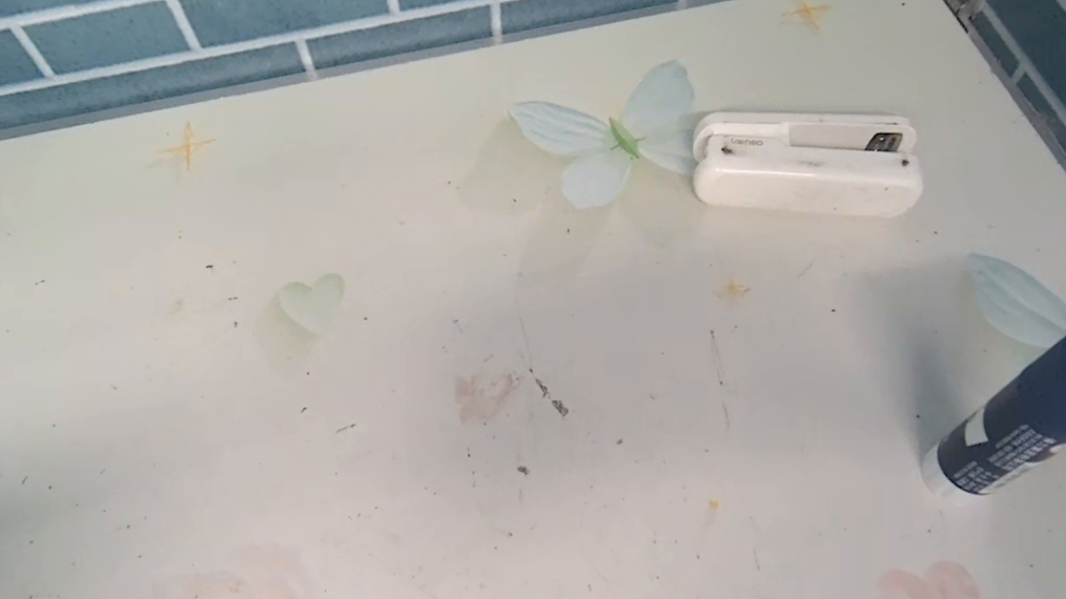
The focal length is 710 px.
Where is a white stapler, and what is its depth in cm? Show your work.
Location: (804, 166)
Edge pixels: (695, 161), (920, 166)
Size in pixels = sqrt((920 - 695)^2 + (166 - 161)^2) = 225 px
Real size ≈ 10.5 cm
Distance = focal length * real size / size in pixels = 710 * 10.5 / 225 = 33.1 cm
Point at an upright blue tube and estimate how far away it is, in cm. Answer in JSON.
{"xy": [1040, 408], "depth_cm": 23.2}
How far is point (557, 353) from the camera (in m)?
0.341
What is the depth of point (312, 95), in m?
0.436
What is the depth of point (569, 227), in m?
0.375
